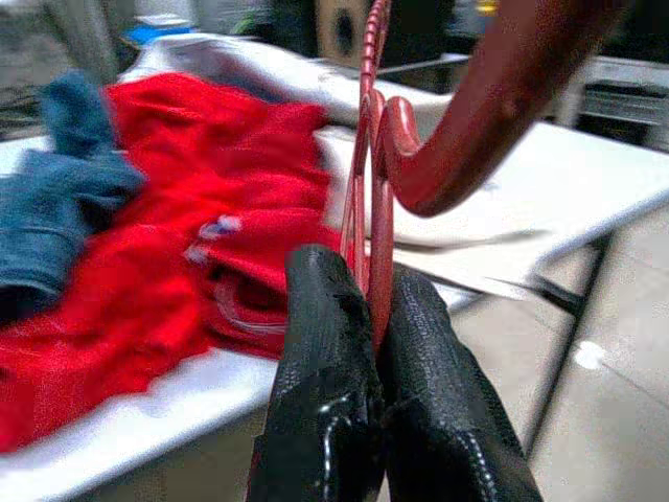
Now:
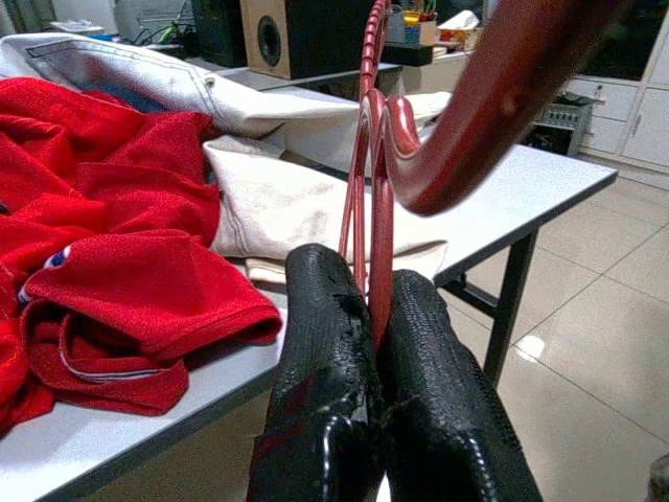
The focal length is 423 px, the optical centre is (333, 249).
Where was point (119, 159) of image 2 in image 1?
[247, 145]
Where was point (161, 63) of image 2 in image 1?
[279, 59]
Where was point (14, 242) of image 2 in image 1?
[181, 212]
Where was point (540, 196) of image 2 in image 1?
[631, 191]
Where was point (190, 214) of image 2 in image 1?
[306, 196]
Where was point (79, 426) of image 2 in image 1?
[236, 364]
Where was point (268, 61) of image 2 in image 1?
[342, 52]
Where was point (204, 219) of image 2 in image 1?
[316, 200]
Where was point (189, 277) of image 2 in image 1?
hidden
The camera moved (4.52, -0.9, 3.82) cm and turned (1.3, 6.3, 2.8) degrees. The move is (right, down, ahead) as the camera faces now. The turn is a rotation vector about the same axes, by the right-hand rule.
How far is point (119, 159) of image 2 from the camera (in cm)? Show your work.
Match in image 1: (247, 145)
Lens distortion: small
Without the rotation = (247, 145) rotated by (-1.3, -6.3, -2.8) degrees = (193, 158)
Shift in x = 193 - 119 = 74 px
Pixels from centre = 193 - 333 = -140 px
Depth = (focal length × move right - pixels from centre × move ahead) / shift = (423 × 4.52 - (-140) × 3.82) / 74 = (1911.96 - (-534.8)) / 74 = 2446.76 / 74 = 33.1 cm
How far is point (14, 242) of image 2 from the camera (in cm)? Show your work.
Match in image 1: (181, 212)
Lens distortion: small
Without the rotation = (181, 212) rotated by (-1.3, -6.3, -2.8) degrees = (125, 229)
Shift in x = 125 - 14 = 111 px
Pixels from centre = 125 - 333 = -208 px
Depth = (focal length × move right - pixels from centre × move ahead) / shift = (423 × 4.52 - (-208) × 3.82) / 111 = (1911.96 - (-794.56)) / 111 = 2706.52 / 111 = 24.4 cm
